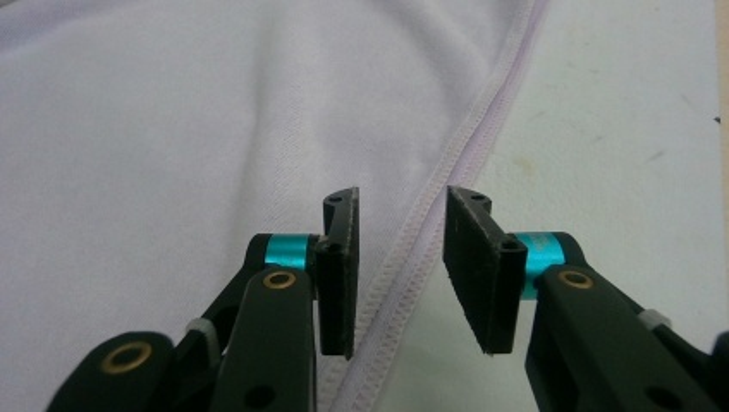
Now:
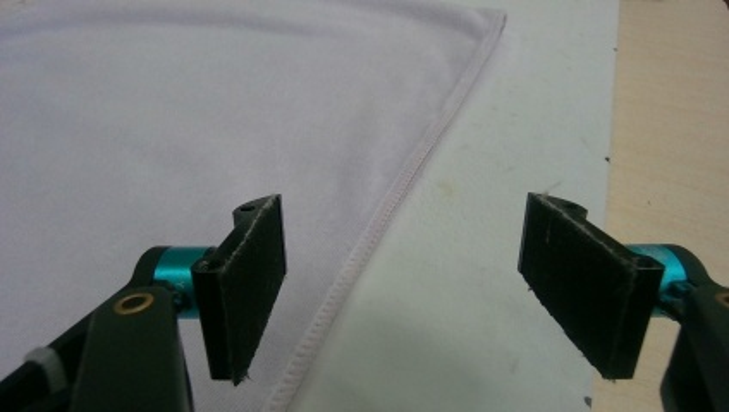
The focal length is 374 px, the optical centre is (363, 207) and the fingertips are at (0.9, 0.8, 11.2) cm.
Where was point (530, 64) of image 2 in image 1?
[607, 8]
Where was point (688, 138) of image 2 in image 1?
out of view
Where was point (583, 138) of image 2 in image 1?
[684, 95]
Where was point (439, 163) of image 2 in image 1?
[512, 136]
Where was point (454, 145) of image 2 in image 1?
[528, 112]
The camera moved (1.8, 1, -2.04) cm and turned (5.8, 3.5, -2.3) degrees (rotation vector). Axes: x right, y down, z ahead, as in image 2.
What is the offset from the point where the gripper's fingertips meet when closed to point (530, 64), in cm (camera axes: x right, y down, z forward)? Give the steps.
Match in image 1: (607, 8)
Lens distortion: small
Corrected for the turn = (607, 8) rotated by (-5.8, -3.5, 2.3) degrees = (572, 69)
Disparity in x = 572 − 530 = 42 px
Pixels from centre = 572 − 363 = 209 px
Depth = (focal length × move right − pixels from centre × move ahead) / disparity = (374 × 1.8 − 209 × (-2.04)) / 42 = (673.2 − (-426.36)) / 42 = 1099.56 / 42 = 26.2 cm
Right of the camera = (x − centre x) × depth / focal length = (530 − 363) × 26.2 / 374 = 11.7 cm
Down from the camera = (y − centre y) × depth / focal length = (64 − 207) × 26.2 / 374 = -10.0 cm
Offset = (right, down, depth) − fingertips = (11.7, -10.0, 26.2) − (0.9, 0.8, 11.2) = (10.8, -10.8, 15.0) cm
Between the fingers? no
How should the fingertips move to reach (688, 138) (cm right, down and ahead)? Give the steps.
Match in image 1: out of view, so can't triangulate
Depth by eye ≈ 22.5 cm
Right of the camera ≈ 19.8 cm
Down from the camera ≈ -4.2 cm
Offset = (right, down, depth) − fingertips = (19.8, -4.2, 22.5) − (0.9, 0.8, 11.2) = (18.9, -5.0, 11.3) cm
Between the fingers? no
